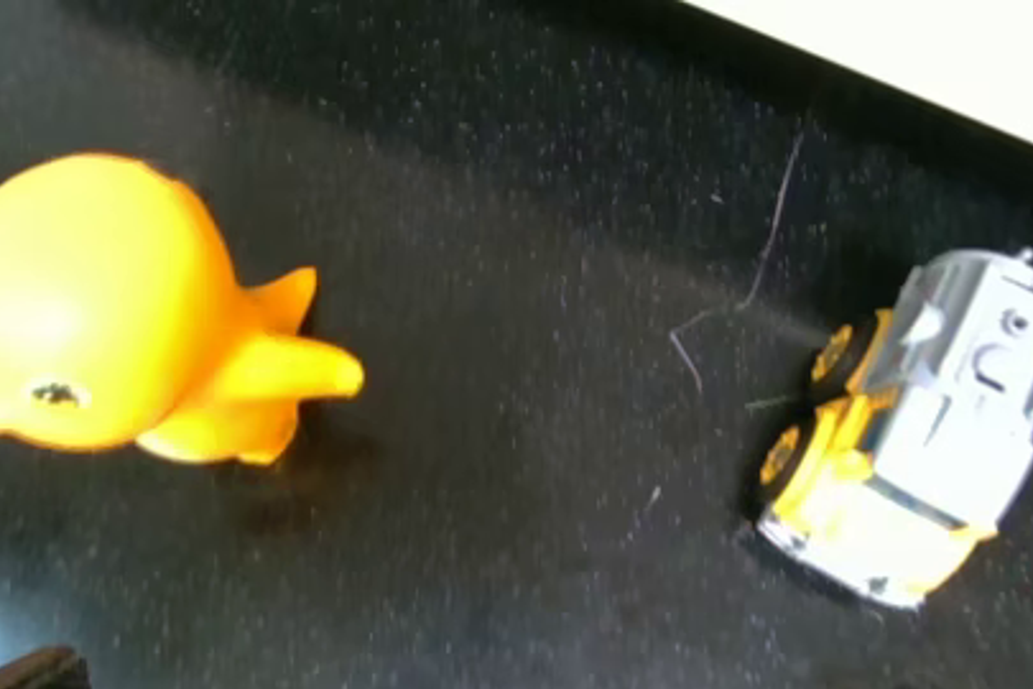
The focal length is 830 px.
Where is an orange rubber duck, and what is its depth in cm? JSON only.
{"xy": [116, 320], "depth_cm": 17.6}
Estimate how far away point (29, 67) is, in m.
0.336
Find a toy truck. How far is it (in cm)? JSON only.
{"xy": [919, 422], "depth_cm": 23.2}
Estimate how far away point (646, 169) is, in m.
0.322
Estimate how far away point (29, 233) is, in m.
0.172
